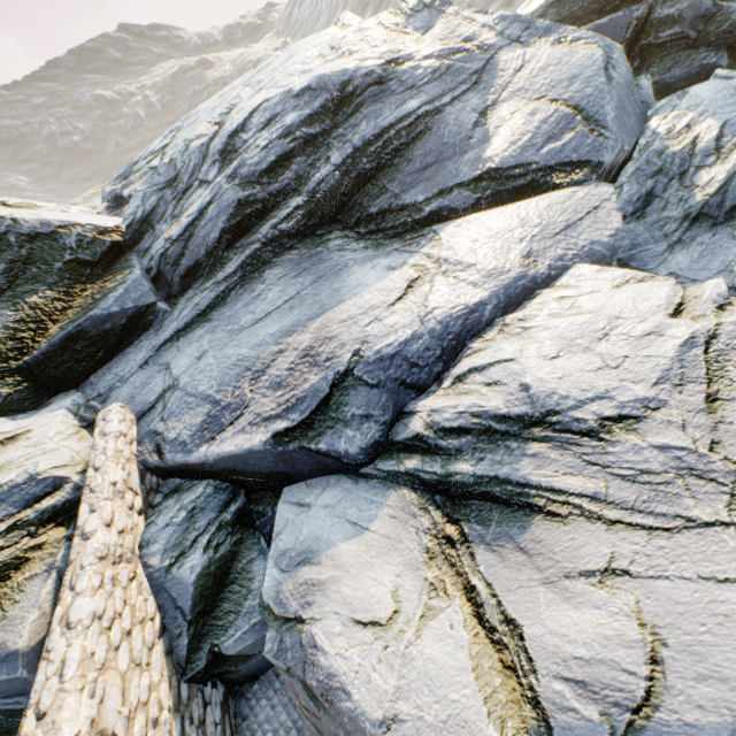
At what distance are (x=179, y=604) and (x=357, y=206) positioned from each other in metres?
8.61

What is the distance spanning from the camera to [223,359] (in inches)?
282

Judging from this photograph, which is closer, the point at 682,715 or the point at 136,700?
the point at 682,715

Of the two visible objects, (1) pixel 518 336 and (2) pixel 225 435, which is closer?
(1) pixel 518 336

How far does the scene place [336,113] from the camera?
375 inches

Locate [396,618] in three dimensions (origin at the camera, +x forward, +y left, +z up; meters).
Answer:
(3.79, -0.29, -2.57)

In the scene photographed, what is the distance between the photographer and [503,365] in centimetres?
479

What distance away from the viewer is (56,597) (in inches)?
192

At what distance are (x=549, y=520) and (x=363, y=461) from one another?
254cm

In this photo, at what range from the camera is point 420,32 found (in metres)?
10.9

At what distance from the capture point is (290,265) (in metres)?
8.52

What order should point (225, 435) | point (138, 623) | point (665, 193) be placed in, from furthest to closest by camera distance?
point (665, 193) → point (225, 435) → point (138, 623)

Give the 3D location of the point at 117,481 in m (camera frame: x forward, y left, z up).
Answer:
(5.83, 3.96, -1.80)

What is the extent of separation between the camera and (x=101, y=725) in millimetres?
3559

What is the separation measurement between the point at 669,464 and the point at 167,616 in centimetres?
634

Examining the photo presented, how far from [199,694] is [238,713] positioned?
0.90 m

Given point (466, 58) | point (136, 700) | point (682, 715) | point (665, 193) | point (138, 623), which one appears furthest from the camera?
point (466, 58)

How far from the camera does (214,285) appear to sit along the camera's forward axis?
8.64 m

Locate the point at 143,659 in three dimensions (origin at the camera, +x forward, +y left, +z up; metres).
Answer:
(4.43, 2.71, -3.51)

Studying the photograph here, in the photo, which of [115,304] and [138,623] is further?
[115,304]

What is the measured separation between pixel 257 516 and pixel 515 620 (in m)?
4.66

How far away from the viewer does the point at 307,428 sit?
549 centimetres

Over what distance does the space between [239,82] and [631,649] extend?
17635 mm
